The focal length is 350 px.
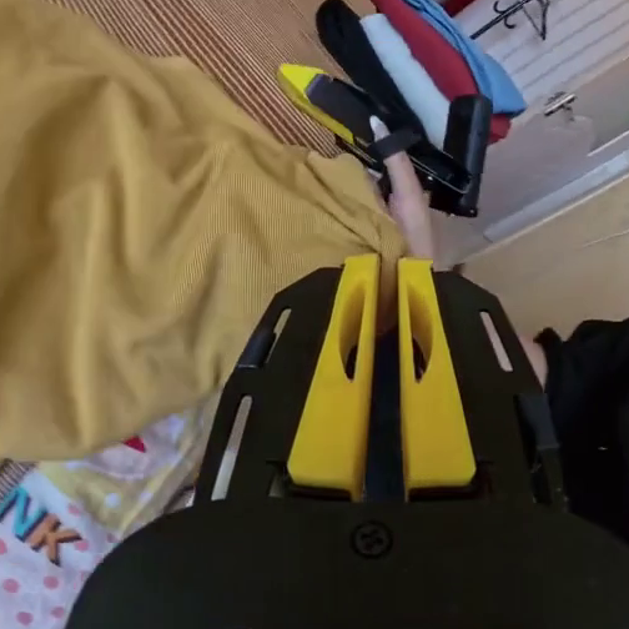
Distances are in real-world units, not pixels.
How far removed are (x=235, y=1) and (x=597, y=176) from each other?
2.65 meters

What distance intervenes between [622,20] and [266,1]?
253.9cm

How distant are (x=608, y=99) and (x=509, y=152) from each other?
791 millimetres

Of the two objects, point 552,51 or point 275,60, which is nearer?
point 275,60

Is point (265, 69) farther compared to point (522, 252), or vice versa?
point (522, 252)

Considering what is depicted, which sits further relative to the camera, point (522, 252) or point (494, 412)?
point (522, 252)

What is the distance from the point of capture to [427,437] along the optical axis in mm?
68

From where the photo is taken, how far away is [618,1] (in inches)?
41.84

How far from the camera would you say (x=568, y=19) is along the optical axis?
53.17 inches

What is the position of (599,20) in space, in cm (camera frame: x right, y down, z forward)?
(179.7, -191.9, 123.0)

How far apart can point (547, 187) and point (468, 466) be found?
2.83m

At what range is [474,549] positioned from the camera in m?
0.05

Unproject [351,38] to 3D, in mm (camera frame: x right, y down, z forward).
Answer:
(49, -541, 555)

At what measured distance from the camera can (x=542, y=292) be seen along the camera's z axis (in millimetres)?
1280

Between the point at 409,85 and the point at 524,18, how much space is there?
2.10m

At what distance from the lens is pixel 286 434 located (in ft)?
0.24

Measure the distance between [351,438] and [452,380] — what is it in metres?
0.03

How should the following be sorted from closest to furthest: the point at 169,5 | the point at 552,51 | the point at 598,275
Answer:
the point at 169,5 → the point at 598,275 → the point at 552,51

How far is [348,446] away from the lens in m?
0.07

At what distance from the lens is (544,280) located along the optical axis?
132.2cm

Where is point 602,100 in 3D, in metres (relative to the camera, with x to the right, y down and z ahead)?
(1.773, -1.327, 1.424)

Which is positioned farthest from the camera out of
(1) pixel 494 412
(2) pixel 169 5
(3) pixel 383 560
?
(2) pixel 169 5

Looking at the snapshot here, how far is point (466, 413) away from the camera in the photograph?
0.231 feet
